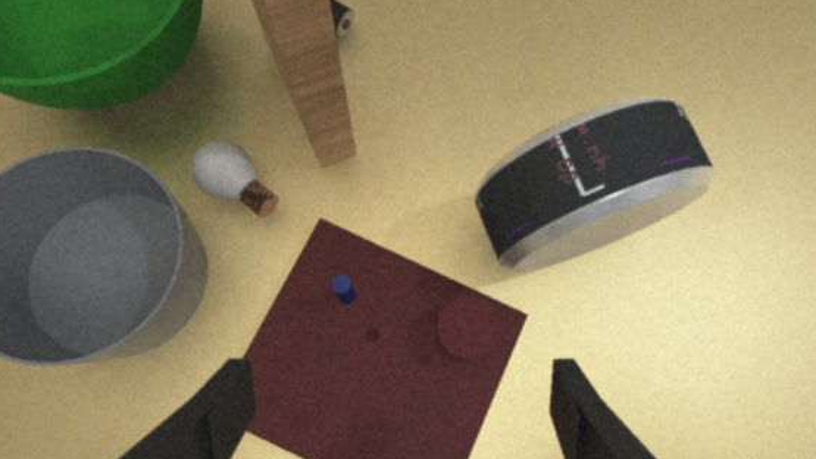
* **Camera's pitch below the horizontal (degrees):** 73
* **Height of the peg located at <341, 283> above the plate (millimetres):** 26
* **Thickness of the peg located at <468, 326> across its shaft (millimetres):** 24
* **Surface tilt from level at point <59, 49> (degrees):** 0
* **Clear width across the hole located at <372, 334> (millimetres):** 6
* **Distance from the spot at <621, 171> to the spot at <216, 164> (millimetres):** 157
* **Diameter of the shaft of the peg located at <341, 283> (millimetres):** 7
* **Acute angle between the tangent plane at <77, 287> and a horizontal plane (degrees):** 0
